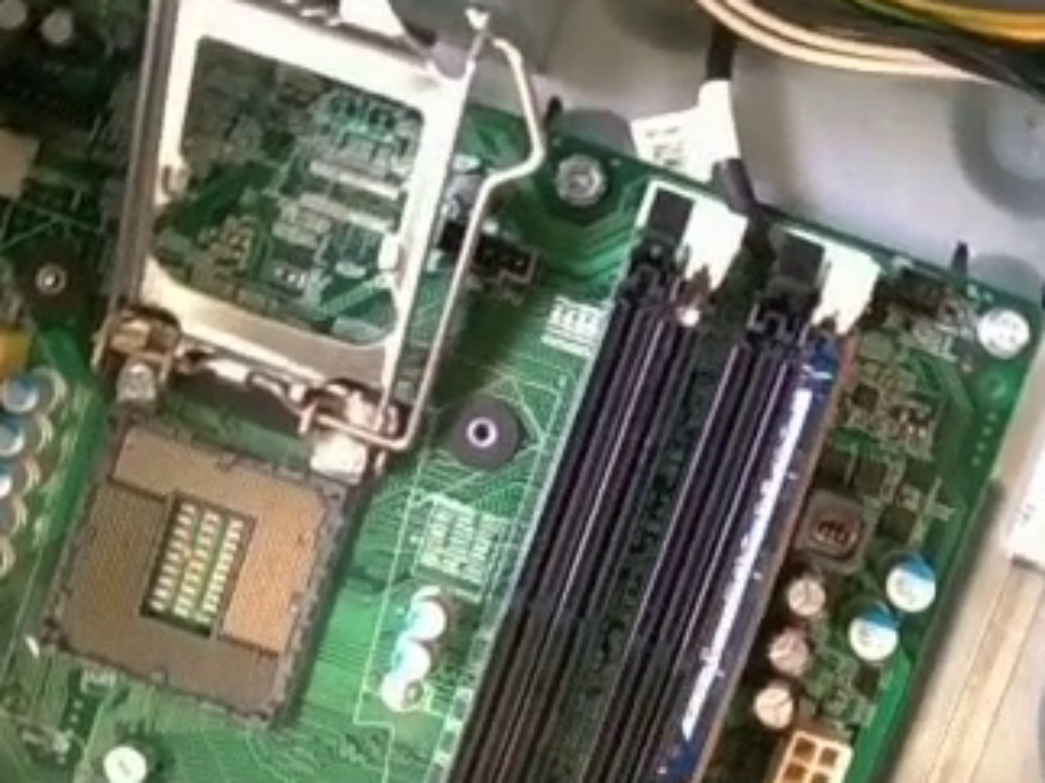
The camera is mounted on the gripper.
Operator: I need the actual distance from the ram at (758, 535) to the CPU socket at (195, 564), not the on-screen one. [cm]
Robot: ~9.3 cm.
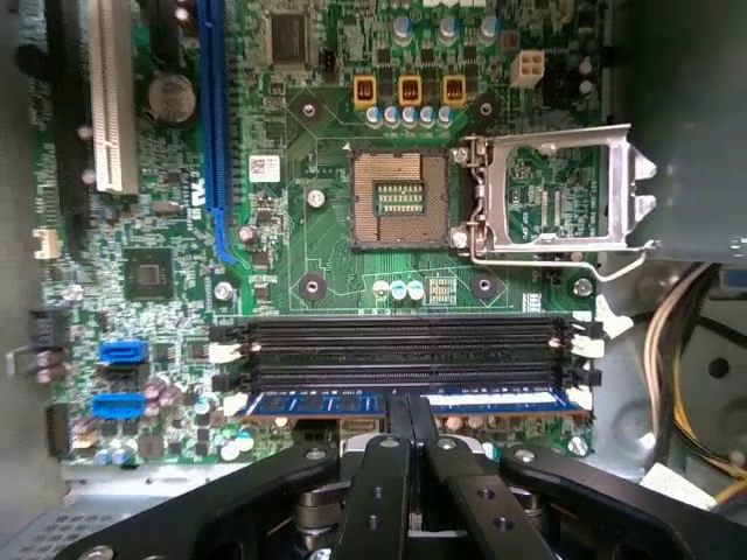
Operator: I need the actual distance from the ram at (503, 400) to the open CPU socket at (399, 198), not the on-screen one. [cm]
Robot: ~9.5 cm.
